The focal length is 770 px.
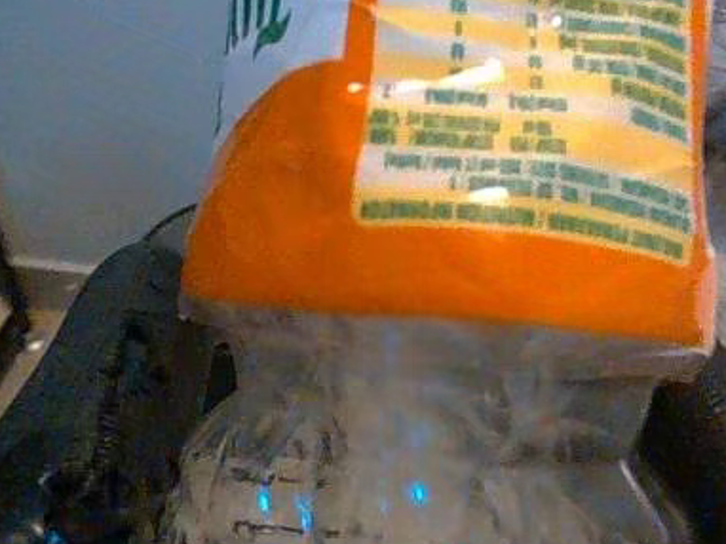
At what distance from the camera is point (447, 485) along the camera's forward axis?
71 mm

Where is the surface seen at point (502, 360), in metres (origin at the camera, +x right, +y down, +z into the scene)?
(0.011, 0.007, 0.064)

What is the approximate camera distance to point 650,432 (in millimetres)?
78

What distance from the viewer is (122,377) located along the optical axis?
0.068 meters

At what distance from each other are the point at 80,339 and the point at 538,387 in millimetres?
42

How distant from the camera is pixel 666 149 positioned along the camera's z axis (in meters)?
0.065

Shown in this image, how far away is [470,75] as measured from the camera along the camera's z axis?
0.201ft

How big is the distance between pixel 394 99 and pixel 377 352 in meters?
0.021

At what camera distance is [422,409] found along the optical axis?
2.68 inches

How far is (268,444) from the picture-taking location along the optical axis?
73 millimetres

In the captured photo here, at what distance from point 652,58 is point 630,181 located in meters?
0.012

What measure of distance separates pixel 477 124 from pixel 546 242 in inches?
0.42

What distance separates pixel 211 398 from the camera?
0.263 feet

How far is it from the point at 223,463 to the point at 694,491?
4.4 cm

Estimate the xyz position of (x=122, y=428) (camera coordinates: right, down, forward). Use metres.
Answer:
(-0.020, 0.013, 0.065)

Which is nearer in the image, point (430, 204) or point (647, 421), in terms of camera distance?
point (430, 204)

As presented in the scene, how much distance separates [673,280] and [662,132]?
1.2 cm

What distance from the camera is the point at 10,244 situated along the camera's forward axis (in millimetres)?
1015

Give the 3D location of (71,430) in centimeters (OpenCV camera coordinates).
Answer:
(-2.4, 1.3, 6.1)
